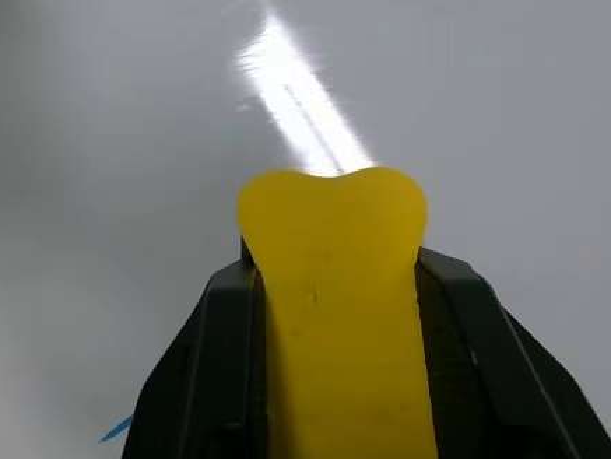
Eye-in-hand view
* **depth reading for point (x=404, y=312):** 8.7 centimeters.
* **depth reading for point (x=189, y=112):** 13.5 centimeters.
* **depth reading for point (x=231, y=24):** 14.0 centimeters.
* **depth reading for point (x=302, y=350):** 8.3 centimeters.
